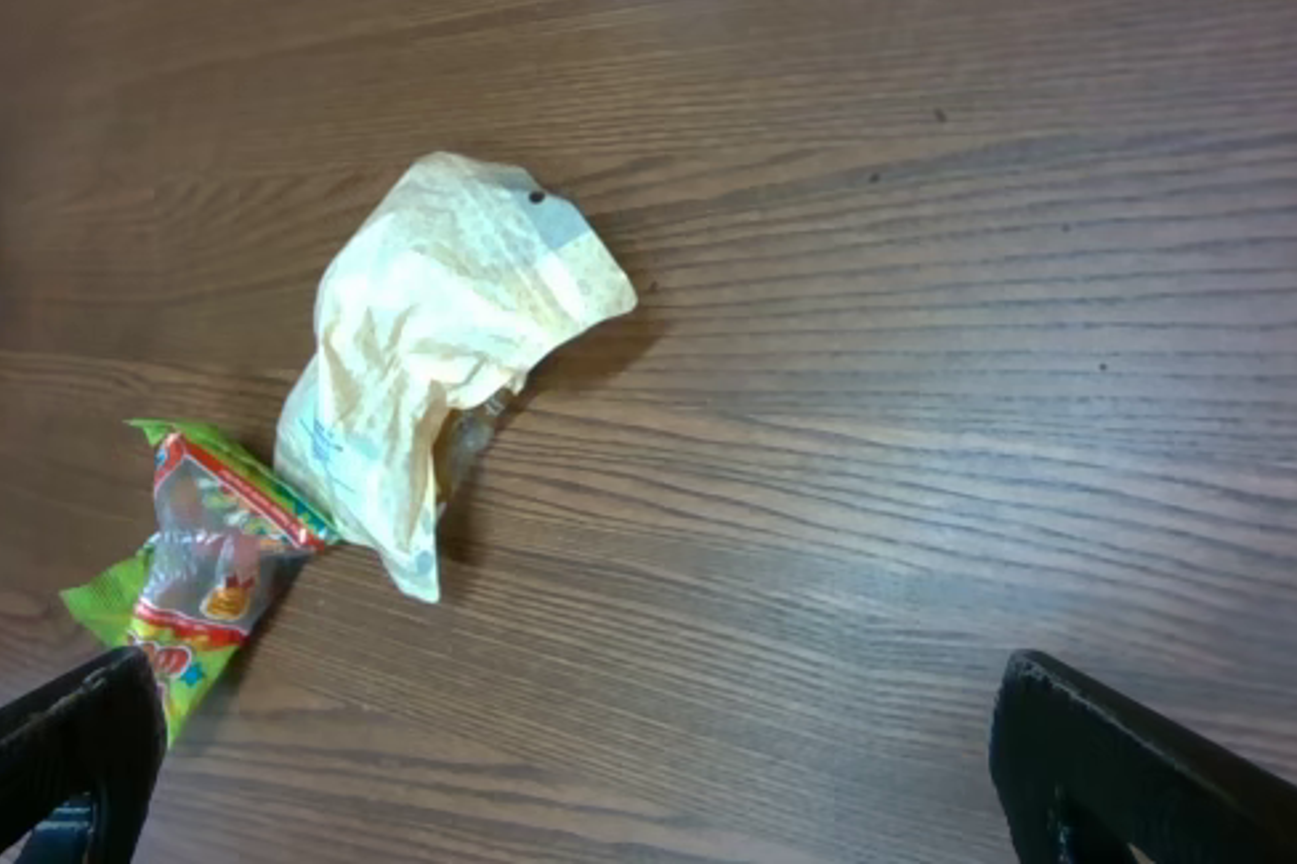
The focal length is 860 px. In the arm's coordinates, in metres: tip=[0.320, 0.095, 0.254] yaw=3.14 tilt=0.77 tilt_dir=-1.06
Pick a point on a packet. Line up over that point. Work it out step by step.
Packet: at (174, 602)
Spot straight below the gripper: (872, 614)
Gap right in the image ≈ -0.311 m
Gap up in the image ≈ 0.001 m
Image right, in the arm's axes = (cos(yaw), sin(yaw)) = (cos(3.14), sin(3.14)) = (-1.000, 0.002)
Image up, in the arm's axes = (-sin(yaw), cos(yaw)) = (-0.002, -1.000)
Move = gap right × image right + gap up × image up = -0.311 × (-1.000, 0.002) + 0.001 × (-0.002, -1.000) = (0.311, -0.002) m
Target = tip + move = (0.320, 0.095) + (0.311, -0.002) = (0.631, 0.093) m
Distance to move = √(0.311² + (-0.002)²) = 0.311 m
Lined up before the move (within 0.02 m)? 0.311 ≥ 0.02, so no
